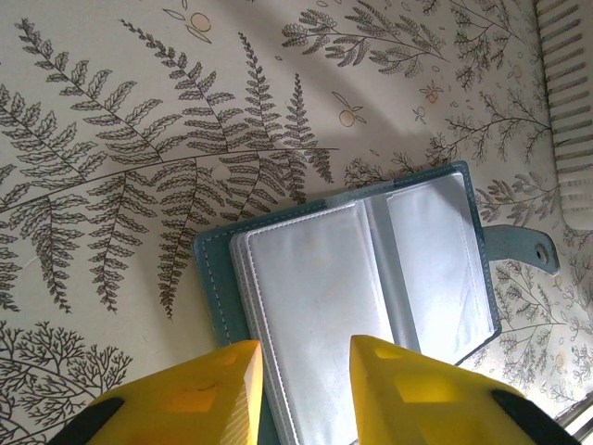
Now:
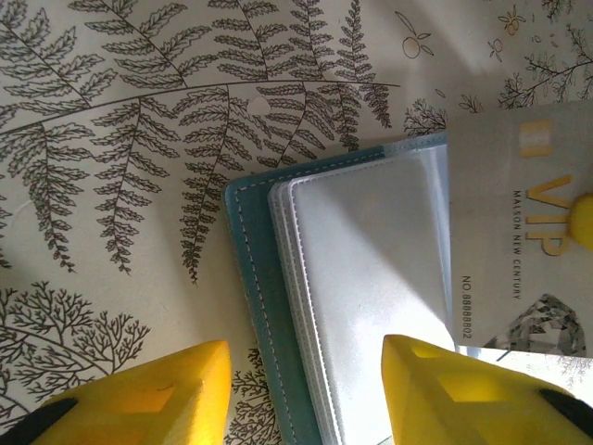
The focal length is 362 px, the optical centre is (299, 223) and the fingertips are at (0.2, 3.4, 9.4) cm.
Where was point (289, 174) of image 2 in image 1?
[247, 226]
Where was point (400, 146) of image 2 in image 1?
[341, 197]
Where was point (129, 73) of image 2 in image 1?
[116, 154]
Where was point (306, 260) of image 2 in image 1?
[262, 296]
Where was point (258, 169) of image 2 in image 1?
[221, 222]
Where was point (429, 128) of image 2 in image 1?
[366, 181]
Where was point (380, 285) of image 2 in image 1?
[328, 314]
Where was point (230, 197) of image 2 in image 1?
[198, 247]
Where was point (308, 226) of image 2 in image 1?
[263, 268]
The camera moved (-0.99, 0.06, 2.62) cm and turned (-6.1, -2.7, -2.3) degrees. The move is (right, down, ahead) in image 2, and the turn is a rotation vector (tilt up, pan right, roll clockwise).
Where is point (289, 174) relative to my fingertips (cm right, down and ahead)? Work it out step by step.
Match in image 1: (247, 226)
Lens distortion: small
Corrected for the turn = (247, 226) rotated by (6.1, 2.7, 2.3) degrees = (265, 186)
Disparity in x = 265 − 289 = -24 px
Pixels from centre = 265 − 299 = -34 px
Depth = (focal length × move right − pixels from centre × move ahead) ÷ disparity = (362 × (-0.99) − (-34) × 2.62) ÷ (-24) = (-358.38 − (-89.08)) ÷ (-24) = -269.3 ÷ (-24) = 11.2 cm
Right of the camera = (x − centre x) × depth ÷ focal length = (289 − 299) × 11.2 ÷ 362 = -0.3 cm
Down from the camera = (y − centre y) × depth ÷ focal length = (174 − 223) × 11.2 ÷ 362 = -1.5 cm
From the fingertips = (right, down, depth) − fingertips = (-0.3, -1.5, 11.2) − (0.2, 3.4, 9.4) = (-0.5, -4.9, 1.8) cm
Would the fingertips close on that exact spot? no
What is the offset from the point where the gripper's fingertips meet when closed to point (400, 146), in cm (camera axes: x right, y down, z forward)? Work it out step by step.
Match in image 1: (341, 197)
Lens distortion: small
Corrected for the turn = (341, 197) rotated by (6.1, 2.7, 2.3) degrees = (361, 160)
Disparity in x = 361 − 400 = -39 px
Pixels from centre = 361 − 299 = 62 px
Depth = (focal length × move right − pixels from centre × move ahead) ÷ disparity = (362 × (-0.99) − 62 × 2.62) ÷ (-39) = (-358.38 − 162.44) ÷ (-39) = -520.82 ÷ (-39) = 13.4 cm
Right of the camera = (x − centre x) × depth ÷ focal length = (400 − 299) × 13.4 ÷ 362 = 3.7 cm
Down from the camera = (y − centre y) × depth ÷ focal length = (146 − 223) × 13.4 ÷ 362 = -2.9 cm
From the fingertips = (right, down, depth) − fingertips = (3.7, -2.9, 13.4) − (0.2, 3.4, 9.4) = (3.5, -6.3, 4.0) cm
Would the fingertips close on that exact spot? no
